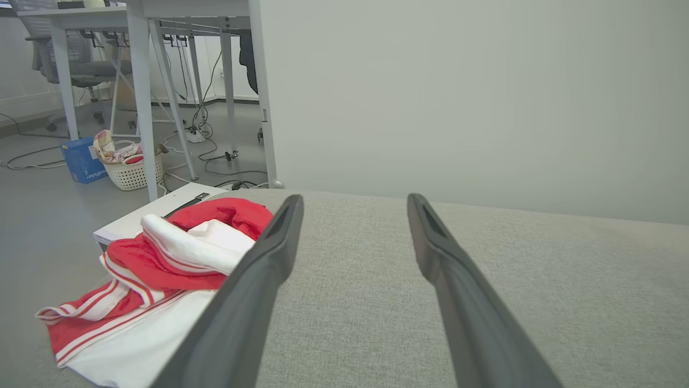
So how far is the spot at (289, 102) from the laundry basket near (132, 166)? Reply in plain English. approx 0.963 m
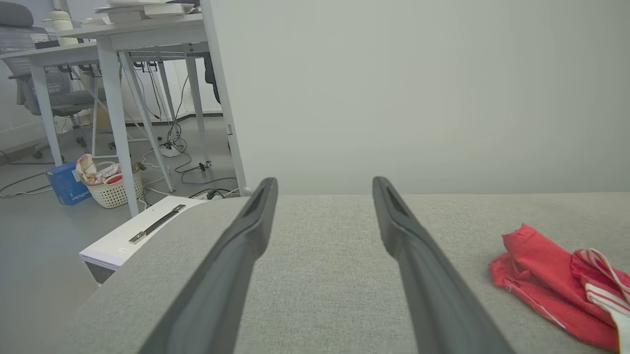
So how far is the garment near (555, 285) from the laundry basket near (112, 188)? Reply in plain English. approx 1.542 m
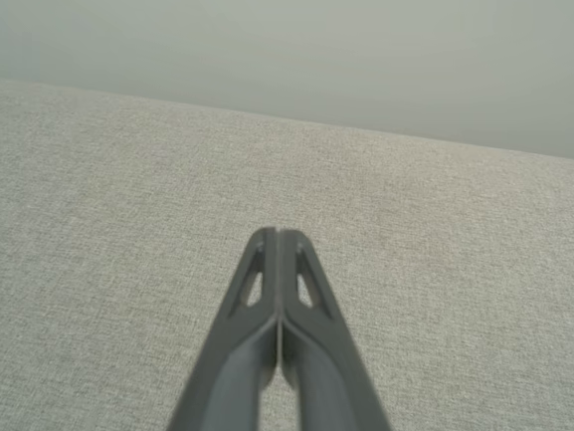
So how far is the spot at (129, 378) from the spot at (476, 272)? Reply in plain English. approx 0.210 m
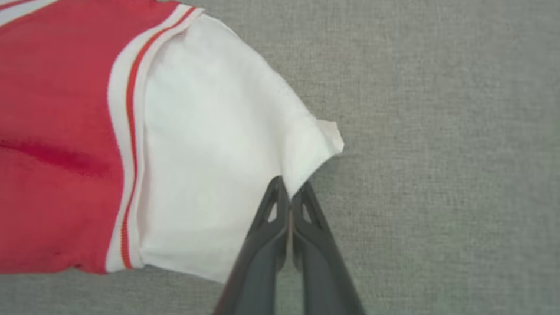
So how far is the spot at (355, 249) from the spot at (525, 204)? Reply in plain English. approx 0.083 m
